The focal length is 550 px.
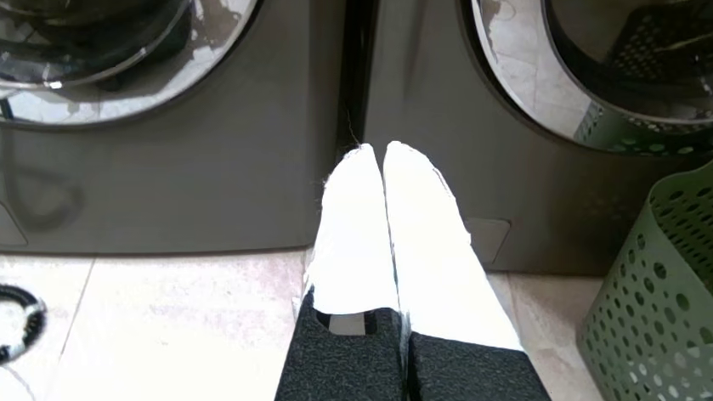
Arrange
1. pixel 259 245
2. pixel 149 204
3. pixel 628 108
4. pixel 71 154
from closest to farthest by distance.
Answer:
1. pixel 628 108
2. pixel 71 154
3. pixel 149 204
4. pixel 259 245

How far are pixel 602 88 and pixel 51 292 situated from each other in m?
0.801

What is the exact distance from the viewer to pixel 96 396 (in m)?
0.731

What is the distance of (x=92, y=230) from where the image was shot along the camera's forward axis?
80.3 cm

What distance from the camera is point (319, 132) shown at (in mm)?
714

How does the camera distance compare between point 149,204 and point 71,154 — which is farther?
point 149,204

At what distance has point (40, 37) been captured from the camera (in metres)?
0.562

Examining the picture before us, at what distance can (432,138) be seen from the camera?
680mm

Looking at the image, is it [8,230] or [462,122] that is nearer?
[462,122]

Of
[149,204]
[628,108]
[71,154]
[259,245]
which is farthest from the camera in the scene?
[259,245]

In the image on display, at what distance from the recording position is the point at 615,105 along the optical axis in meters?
0.610

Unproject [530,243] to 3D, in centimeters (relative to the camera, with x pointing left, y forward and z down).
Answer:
(-25.7, 83.5, 6.3)

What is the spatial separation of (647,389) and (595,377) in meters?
0.127

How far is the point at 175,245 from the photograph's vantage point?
84.6 centimetres

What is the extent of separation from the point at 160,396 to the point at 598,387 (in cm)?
60.7

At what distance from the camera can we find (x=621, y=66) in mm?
594

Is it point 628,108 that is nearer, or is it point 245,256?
point 628,108

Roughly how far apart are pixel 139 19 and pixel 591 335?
703mm

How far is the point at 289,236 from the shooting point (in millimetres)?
865

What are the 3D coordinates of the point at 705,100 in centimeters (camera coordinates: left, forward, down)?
(-38.5, 62.1, -11.1)

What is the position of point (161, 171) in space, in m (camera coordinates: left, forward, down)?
(0.257, 0.720, -0.039)

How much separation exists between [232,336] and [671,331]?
55.7 cm

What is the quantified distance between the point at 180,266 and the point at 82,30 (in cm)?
41.9
